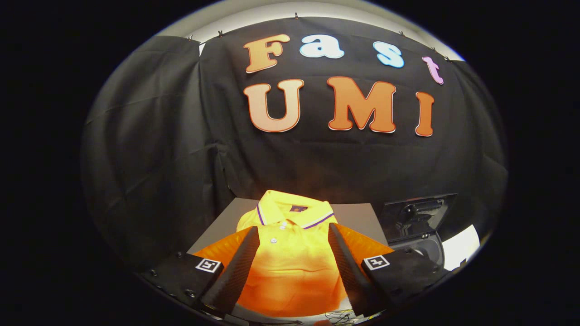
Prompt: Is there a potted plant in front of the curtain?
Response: No, there isn't.

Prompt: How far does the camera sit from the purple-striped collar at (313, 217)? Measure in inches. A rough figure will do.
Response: 12 in

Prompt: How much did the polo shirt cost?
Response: I can't tell the shirt's price from the photo.

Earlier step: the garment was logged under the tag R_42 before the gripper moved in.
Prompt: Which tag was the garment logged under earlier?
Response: The garment was logged under the tag R_42.

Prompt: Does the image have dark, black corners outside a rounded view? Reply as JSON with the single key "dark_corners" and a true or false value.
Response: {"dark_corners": true}

